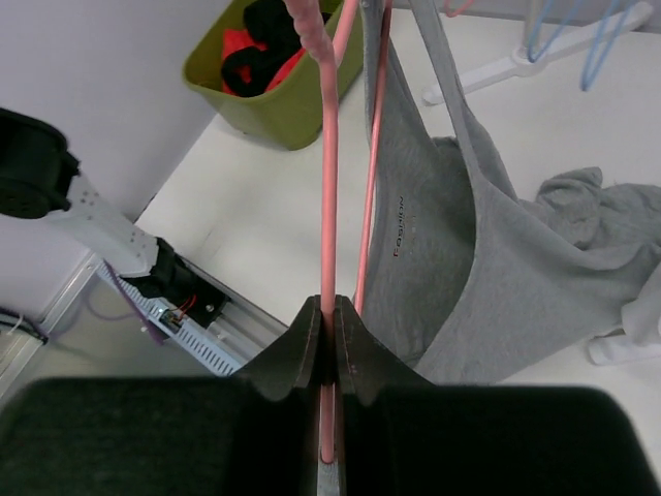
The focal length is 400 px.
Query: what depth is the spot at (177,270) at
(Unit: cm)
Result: ~69.6 centimetres
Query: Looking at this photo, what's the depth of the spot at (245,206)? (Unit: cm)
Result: ~80.5 centimetres
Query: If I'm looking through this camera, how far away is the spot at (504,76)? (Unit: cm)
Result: ~70.9 centimetres
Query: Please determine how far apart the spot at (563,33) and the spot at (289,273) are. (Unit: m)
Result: ~0.640 metres
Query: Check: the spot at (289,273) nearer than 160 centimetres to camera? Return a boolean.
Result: true
